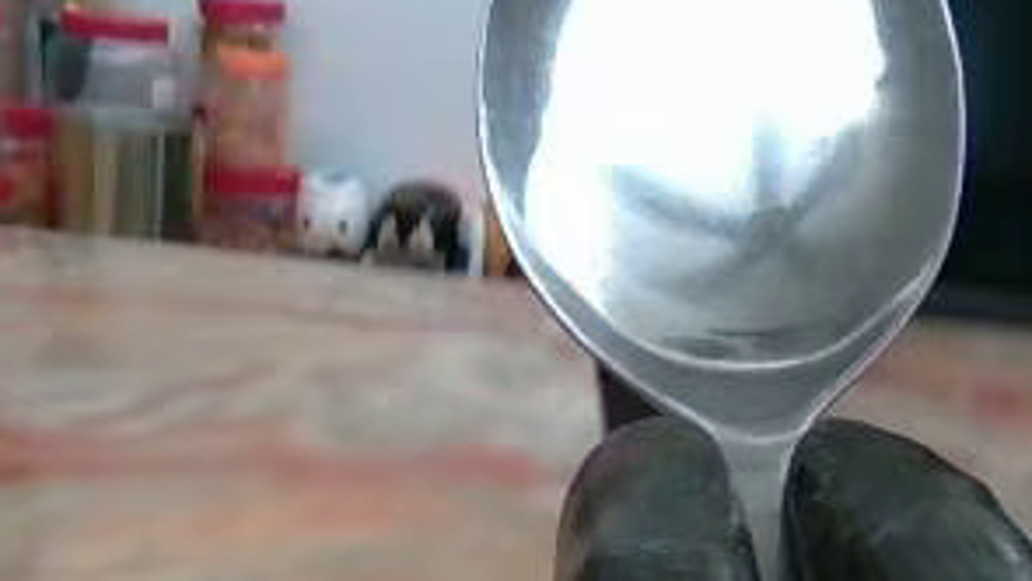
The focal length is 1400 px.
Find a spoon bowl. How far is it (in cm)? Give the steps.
Position in the image: (718, 113)
Endpoints: (484, 113), (956, 113)
Apparent size = 956 - 484 = 472 px
Real size: about 4.1 cm
Depth = focal length * real size / apparent size = 1400 * 4.1 / 472 = 12.2 cm
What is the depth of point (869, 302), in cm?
11.6
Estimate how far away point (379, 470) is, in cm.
59.9
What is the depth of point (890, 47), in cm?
12.1
